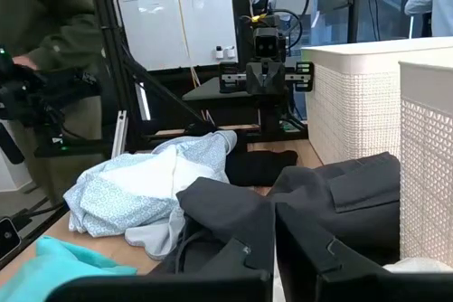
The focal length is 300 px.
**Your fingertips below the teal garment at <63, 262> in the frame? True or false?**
False

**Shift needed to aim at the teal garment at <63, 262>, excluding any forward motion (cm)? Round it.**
Left 17 centimeters; down 11 centimeters

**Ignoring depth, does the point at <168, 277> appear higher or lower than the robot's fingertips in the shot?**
Lower

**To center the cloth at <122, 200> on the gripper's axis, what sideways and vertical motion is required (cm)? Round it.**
Left 19 centimeters; down 14 centimeters

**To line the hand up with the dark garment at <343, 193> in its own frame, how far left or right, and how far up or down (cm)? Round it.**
Right 8 centimeters; down 7 centimeters

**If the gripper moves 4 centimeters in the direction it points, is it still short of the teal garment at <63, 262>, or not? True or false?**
True

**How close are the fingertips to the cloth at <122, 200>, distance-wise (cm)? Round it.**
37 centimeters

